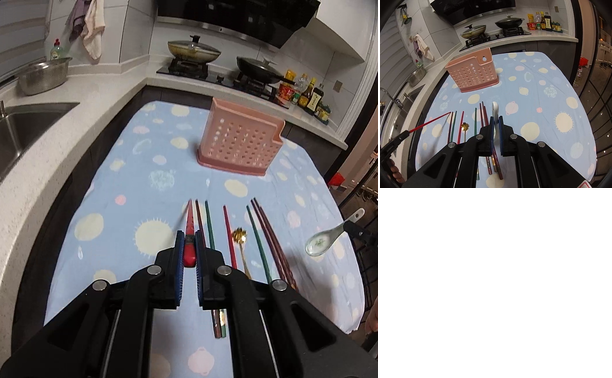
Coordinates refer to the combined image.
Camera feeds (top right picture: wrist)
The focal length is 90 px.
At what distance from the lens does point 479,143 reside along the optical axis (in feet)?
0.220

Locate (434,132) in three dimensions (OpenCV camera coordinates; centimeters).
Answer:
(-25.0, 14.5, 27.9)

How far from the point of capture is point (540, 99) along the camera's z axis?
10.53 inches

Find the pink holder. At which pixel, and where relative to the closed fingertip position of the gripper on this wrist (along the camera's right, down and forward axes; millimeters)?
(472,72), offset (-90, -130, 191)

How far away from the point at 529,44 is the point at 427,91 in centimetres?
87.1

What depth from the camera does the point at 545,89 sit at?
0.946 feet

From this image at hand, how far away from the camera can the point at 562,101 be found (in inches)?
9.39

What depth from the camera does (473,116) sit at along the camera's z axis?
0.962ft

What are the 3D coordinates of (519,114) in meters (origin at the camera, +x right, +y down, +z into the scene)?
(0.067, 0.051, 0.255)

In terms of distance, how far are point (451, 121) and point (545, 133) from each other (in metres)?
0.315

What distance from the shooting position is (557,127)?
194 millimetres

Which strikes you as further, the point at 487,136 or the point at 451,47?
the point at 451,47

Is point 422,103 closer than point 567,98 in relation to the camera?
No

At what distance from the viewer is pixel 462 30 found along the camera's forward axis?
3.225ft

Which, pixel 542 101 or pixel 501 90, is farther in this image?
pixel 501 90

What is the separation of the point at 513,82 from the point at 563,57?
826 mm

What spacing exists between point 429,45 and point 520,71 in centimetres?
92.8

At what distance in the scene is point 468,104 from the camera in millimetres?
333
